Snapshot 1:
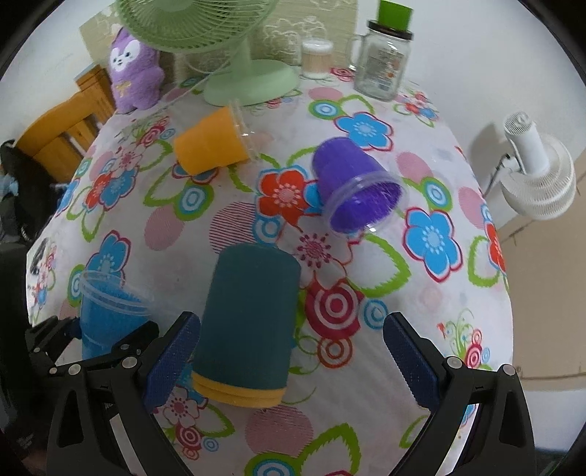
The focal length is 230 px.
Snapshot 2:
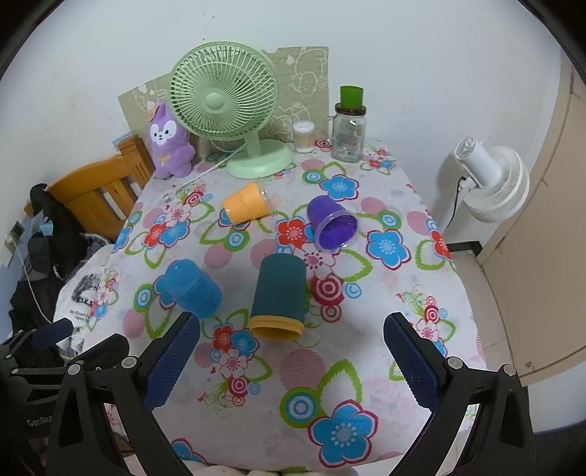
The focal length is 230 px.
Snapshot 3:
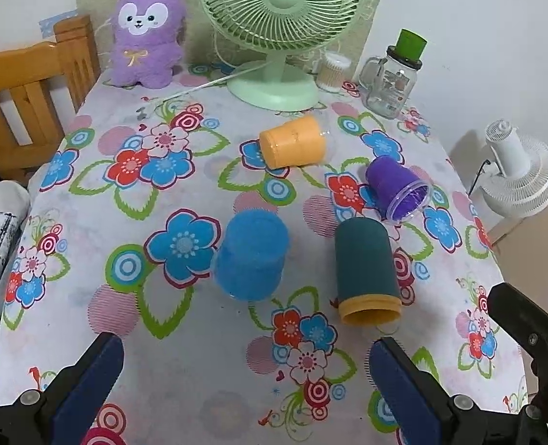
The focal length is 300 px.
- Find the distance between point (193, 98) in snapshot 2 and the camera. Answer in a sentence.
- Point (193, 98) in snapshot 2 is at a depth of 31.0 cm.
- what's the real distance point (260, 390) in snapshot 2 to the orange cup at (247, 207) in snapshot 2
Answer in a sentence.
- The straight-line distance between point (260, 390) in snapshot 2 and the orange cup at (247, 207) in snapshot 2 is 29.1 cm.
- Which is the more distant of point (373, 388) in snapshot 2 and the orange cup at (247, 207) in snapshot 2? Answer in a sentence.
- Seen from the camera, of point (373, 388) in snapshot 2 and the orange cup at (247, 207) in snapshot 2 the further one is the orange cup at (247, 207) in snapshot 2.
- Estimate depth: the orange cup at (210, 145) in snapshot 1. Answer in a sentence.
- The orange cup at (210, 145) in snapshot 1 appears at a camera distance of 19.9 cm.
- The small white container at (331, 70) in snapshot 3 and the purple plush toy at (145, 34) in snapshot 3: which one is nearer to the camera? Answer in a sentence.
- Between the small white container at (331, 70) in snapshot 3 and the purple plush toy at (145, 34) in snapshot 3, the one closer to the camera is the purple plush toy.
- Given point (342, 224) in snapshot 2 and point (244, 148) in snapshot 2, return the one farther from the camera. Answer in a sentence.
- In terms of distance to the camera, between point (342, 224) in snapshot 2 and point (244, 148) in snapshot 2 the larger belongs to point (244, 148) in snapshot 2.
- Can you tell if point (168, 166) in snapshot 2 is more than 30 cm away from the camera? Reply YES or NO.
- YES
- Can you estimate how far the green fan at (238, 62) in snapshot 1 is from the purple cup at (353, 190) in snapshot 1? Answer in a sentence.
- The Euclidean distance from the purple cup at (353, 190) in snapshot 1 to the green fan at (238, 62) in snapshot 1 measures 32.3 cm.
